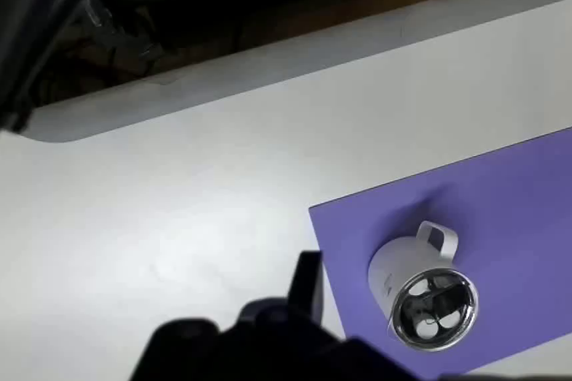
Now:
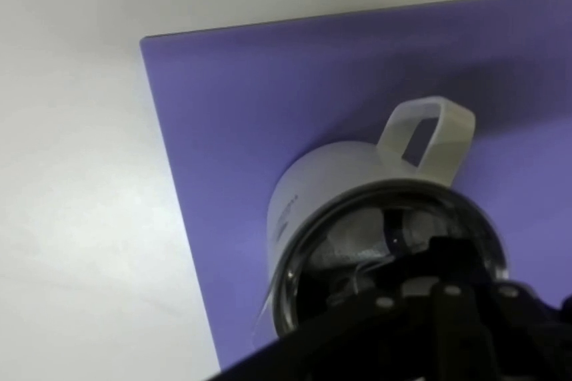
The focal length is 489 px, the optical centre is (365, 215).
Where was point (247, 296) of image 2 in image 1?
[360, 314]
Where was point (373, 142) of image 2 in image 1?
[413, 236]
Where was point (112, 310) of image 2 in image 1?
hidden
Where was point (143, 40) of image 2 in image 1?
[309, 208]
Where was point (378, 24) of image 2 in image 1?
[410, 183]
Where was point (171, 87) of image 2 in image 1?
[321, 226]
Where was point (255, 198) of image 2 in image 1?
[361, 268]
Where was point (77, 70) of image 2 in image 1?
[282, 226]
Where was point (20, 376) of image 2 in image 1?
hidden
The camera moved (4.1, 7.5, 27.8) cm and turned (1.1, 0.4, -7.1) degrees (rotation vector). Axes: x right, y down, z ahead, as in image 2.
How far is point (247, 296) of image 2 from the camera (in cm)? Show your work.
In image 1: (360, 314)
Lens distortion: small
With the camera's turn undone = (360, 314) rotated by (-1.1, -0.4, 7.1) degrees = (344, 322)
Shift in x = 344 - 247 = 97 px
Pixels from centre = 344 - 365 = -21 px
Depth = (focal length × move right - pixels from centre × move ahead) / shift = (489 × 4.1 - (-21) × 27.8) / 97 = (2004.9 - (-583.8)) / 97 = 2588.7 / 97 = 26.7 cm
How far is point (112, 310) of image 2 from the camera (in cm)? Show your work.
In image 1: hidden, so can't triangulate
Estimated depth ≈ 25.5 cm
